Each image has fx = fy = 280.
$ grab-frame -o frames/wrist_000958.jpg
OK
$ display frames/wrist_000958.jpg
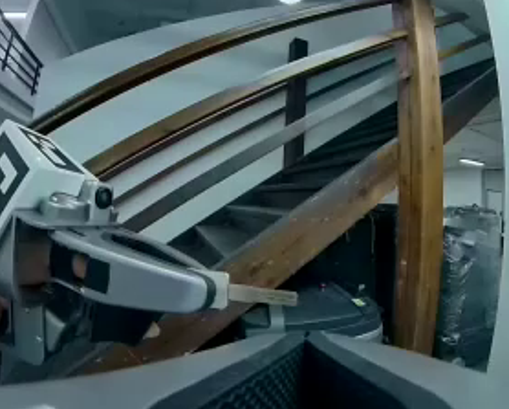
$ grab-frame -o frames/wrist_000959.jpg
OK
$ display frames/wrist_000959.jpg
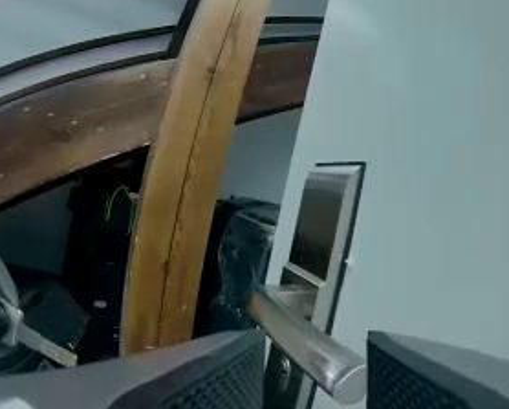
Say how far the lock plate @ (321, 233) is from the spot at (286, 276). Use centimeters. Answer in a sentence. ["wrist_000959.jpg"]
The distance is about 6.0 cm.
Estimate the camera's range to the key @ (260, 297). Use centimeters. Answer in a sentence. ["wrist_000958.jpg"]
The key @ (260, 297) sits about 17.2 cm away.
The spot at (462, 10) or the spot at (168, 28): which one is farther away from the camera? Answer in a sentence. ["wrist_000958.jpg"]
The spot at (168, 28) is farther.
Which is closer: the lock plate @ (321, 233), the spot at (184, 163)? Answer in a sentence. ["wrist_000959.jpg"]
The lock plate @ (321, 233) is closer.
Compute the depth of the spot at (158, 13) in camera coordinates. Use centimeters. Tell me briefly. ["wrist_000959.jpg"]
191.5 cm or so.
